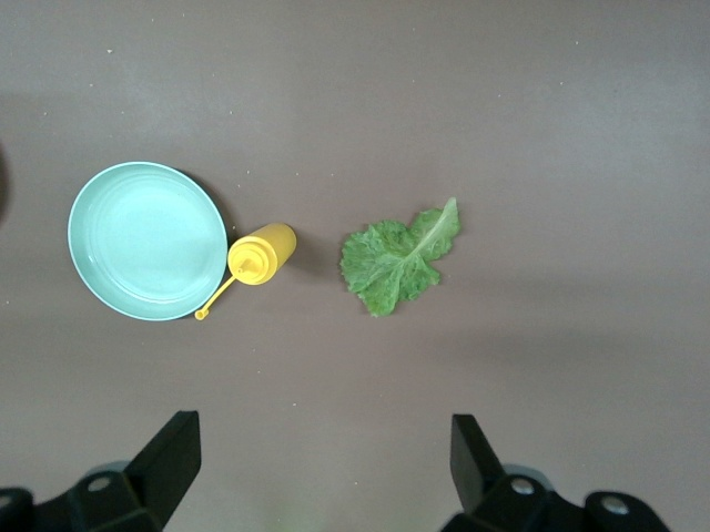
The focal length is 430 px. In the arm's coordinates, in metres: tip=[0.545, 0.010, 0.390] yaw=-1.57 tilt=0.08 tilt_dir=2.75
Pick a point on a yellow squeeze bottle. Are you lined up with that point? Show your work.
Yellow squeeze bottle: at (257, 255)
Going straight down, the gripper lands at: (355, 259)
Gap right in the picture ≈ -0.085 m
Gap up in the picture ≈ 0.028 m
Picture right, in the arm's axes = (cos(yaw), sin(yaw)) = (cos(-1.57), sin(-1.57)) = (0.001, -1.000)
Picture up, in the arm's axes = (-sin(yaw), cos(yaw)) = (1.000, 0.001)
Move = gap right · picture right + gap up · picture up = -0.085 · (0.001, -1.000) + 0.028 · (1.000, 0.001) = (0.028, 0.085) m
Target = tip + move = (0.545, 0.010) + (0.028, 0.085) = (0.573, 0.095) m
Distance to move = √(0.028² + 0.085²) = 0.089 m
Lined up (within 0.02 m)? 0.089 ≥ 0.02, so no
